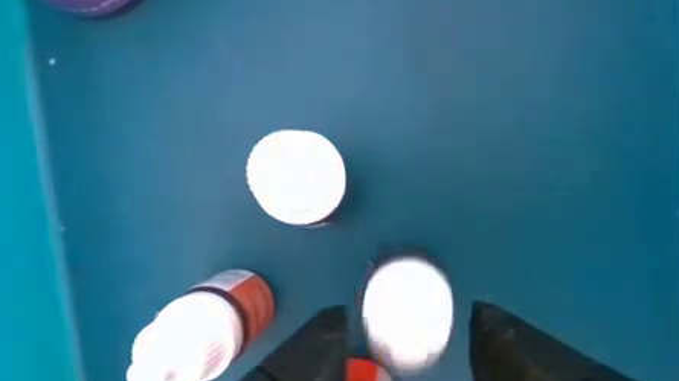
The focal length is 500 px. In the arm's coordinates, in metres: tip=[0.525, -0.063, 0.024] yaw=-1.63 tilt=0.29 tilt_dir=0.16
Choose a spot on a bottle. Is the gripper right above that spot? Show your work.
Bottle: at (206, 325)
Going straight down, the gripper lands at: (403, 316)
Gap right in the picture ≈ -0.038 m
Gap up in the picture ≈ 0.001 m
Picture right, in the arm's axes = (cos(yaw), sin(yaw)) = (cos(-1.63), sin(-1.63)) = (-0.059, -0.998)
Picture up, in the arm's axes = (-sin(yaw), cos(yaw)) = (0.998, -0.059)
Move = gap right · picture right + gap up · picture up = -0.038 · (-0.059, -0.998) + 0.001 · (0.998, -0.059) = (0.003, 0.038) m
Goal = tip + move = (0.525, -0.063) + (0.003, 0.038) = (0.528, -0.025) m
Distance to move = √(0.003² + 0.038²) = 0.038 m
Lined up (within 0.02 m)? 0.038 ≥ 0.02, so no
